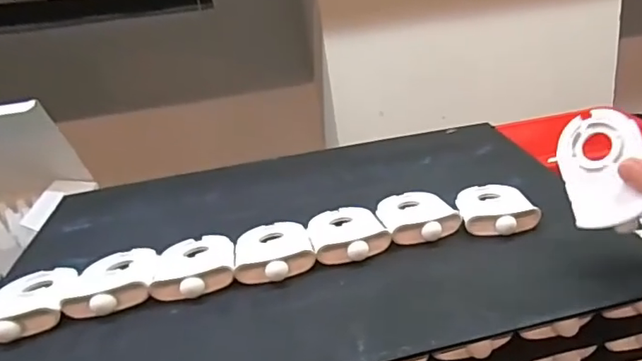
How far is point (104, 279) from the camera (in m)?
0.404
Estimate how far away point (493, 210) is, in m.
0.456
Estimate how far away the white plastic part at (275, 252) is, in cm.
43.2
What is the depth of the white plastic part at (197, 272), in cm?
42.2
